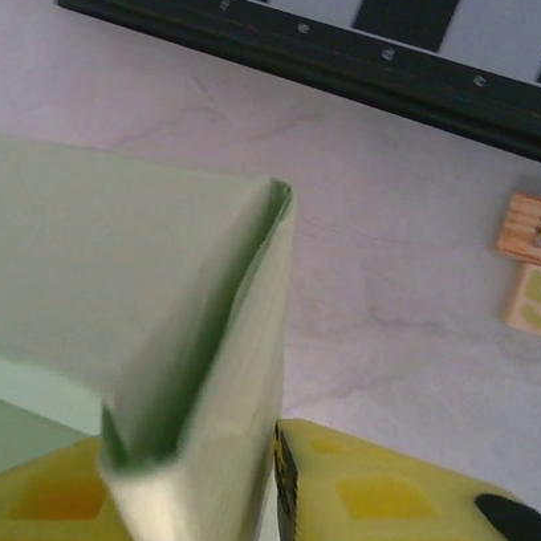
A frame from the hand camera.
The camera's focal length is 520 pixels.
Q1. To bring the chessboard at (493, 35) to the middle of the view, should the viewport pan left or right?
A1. right

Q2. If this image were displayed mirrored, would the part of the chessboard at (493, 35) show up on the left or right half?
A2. left

